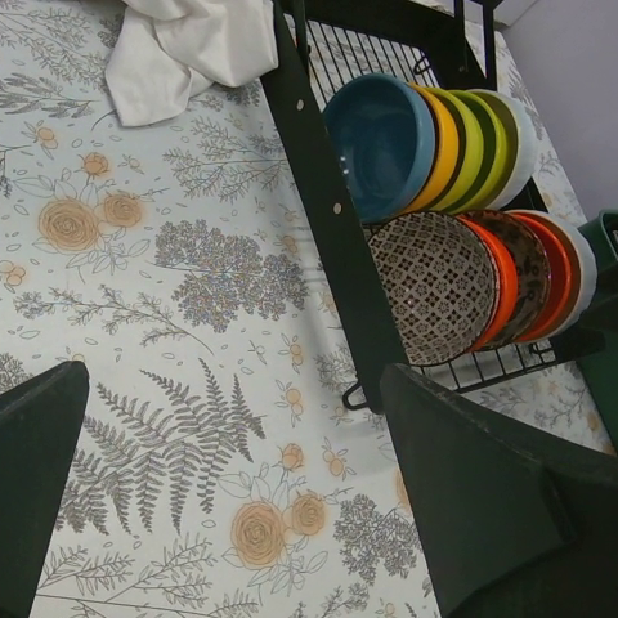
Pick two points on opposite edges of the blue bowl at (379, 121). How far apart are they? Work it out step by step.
True span: about 11.0 cm
Edges: (362, 75), (408, 204)
Apparent span = sqrt((408 - 362)^2 + (204 - 75)^2) = 137 px
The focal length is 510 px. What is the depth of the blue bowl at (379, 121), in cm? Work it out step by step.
Distance from the camera = focal length * true span / apparent span = 510 * 11.0 / 137 = 40.9 cm
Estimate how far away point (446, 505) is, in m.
0.10
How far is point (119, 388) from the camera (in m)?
0.31
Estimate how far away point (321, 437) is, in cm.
37.2
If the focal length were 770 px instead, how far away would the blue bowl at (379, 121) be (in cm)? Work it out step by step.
Distance from the camera = focal length * true span / apparent span = 770 * 11.0 / 137 = 61.8 cm
